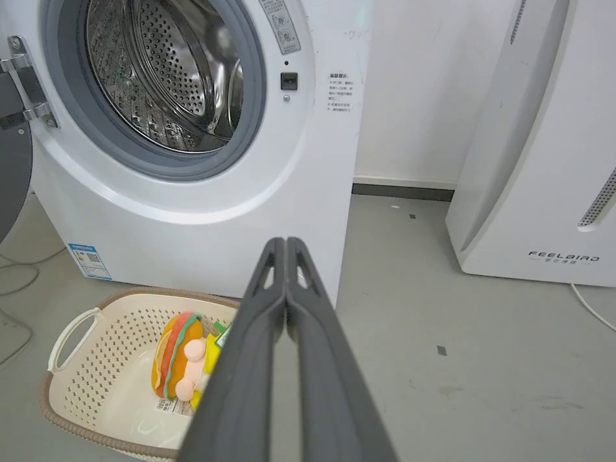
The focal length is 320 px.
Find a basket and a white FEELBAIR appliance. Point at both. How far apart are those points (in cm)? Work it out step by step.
Basket: at (100, 402), depth ≈ 54.1 cm
White FEELBAIR appliance: at (573, 203), depth ≈ 58.2 cm
Offset in the image plane ≈ 92.7 cm
Depth offset = 58.2 − 54.1 = 4.1 cm
Straight-line distance = √(offset in the image plane² + depth offset²) = √(92.7² + 4.1²) = 92.8 cm
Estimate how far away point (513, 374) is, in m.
0.579
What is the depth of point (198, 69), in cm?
79.1
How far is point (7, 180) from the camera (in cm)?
48.9
